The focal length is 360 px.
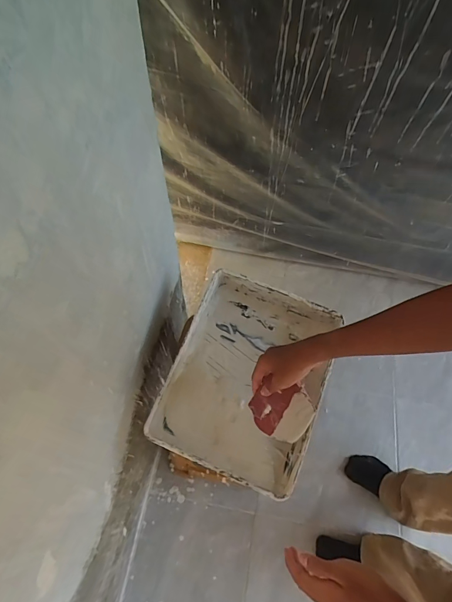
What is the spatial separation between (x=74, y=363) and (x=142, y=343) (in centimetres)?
24.6

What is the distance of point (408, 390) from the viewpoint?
43.81 inches

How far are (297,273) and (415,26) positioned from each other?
88.0cm

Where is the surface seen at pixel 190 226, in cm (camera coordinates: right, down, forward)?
(-12.5, -26.3, 126.0)

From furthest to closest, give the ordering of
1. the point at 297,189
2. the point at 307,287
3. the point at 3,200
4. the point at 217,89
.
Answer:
the point at 307,287, the point at 297,189, the point at 217,89, the point at 3,200

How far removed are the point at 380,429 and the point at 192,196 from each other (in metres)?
0.909

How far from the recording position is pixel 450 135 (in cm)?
68.9

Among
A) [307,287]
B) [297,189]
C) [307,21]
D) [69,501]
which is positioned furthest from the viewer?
[307,287]

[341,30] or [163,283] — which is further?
[163,283]

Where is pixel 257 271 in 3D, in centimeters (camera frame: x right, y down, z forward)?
(12.5, -11.4, 139.3)

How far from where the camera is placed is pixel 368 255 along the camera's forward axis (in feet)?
3.859

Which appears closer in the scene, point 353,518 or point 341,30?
point 341,30

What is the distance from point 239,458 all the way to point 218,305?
305 millimetres

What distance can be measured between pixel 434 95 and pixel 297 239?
60.3cm

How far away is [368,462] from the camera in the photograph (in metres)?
1.022

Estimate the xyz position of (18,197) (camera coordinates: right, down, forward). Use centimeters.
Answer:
(-16.1, -8.1, 27.8)

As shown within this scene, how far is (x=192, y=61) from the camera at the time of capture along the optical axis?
25.90 inches

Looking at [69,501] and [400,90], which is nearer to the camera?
[69,501]

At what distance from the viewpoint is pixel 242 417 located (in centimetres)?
65.7

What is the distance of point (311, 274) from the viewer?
1.358 m

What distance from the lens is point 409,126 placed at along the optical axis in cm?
68.7

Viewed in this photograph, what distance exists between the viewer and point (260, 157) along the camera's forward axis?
2.851 ft

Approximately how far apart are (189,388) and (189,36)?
621mm
